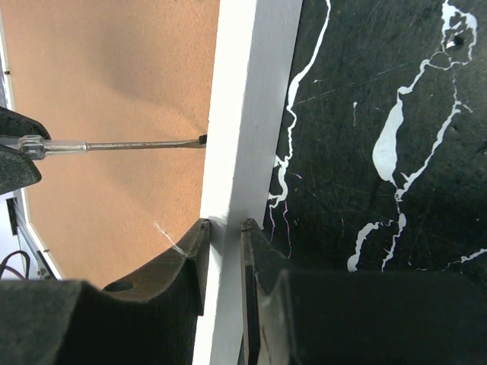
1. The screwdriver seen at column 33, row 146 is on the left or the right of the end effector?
left
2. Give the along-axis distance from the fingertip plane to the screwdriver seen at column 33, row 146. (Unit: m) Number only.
0.010
